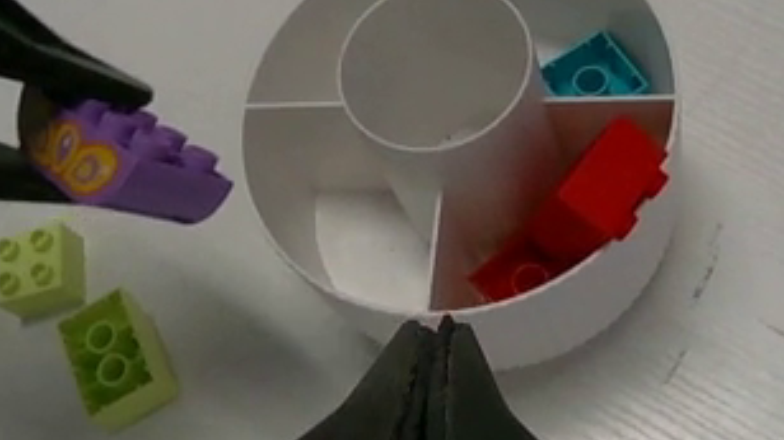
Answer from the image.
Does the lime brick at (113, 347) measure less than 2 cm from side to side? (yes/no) no
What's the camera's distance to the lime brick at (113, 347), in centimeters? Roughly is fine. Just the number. 40
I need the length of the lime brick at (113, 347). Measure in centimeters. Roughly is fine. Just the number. 5
